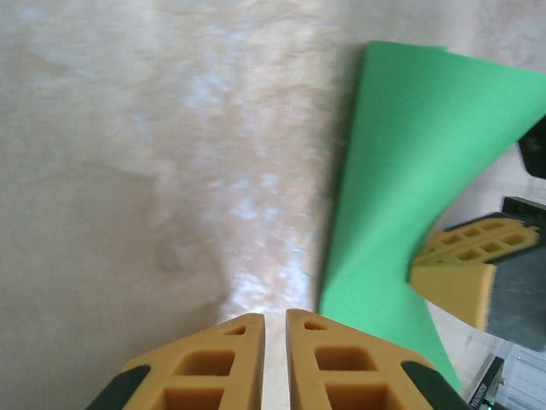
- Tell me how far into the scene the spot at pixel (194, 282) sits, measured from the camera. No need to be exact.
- Looking through the camera, the spot at pixel (194, 282) is about 88 millimetres away.
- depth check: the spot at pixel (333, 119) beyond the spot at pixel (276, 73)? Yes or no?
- yes
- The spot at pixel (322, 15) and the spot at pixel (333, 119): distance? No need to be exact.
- Going straight from the spot at pixel (322, 15) to the spot at pixel (333, 119) covers 31 millimetres.
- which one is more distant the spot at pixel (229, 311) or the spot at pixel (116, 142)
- When the spot at pixel (229, 311) and the spot at pixel (116, 142) are compared by camera distance, the farther is the spot at pixel (229, 311).
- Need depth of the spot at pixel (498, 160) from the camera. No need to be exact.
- The camera is separated from the spot at pixel (498, 160) by 264 millimetres.
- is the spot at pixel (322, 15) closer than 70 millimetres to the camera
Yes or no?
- no
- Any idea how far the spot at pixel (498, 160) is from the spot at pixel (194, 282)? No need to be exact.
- The distance from the spot at pixel (498, 160) to the spot at pixel (194, 282) is 275 millimetres.
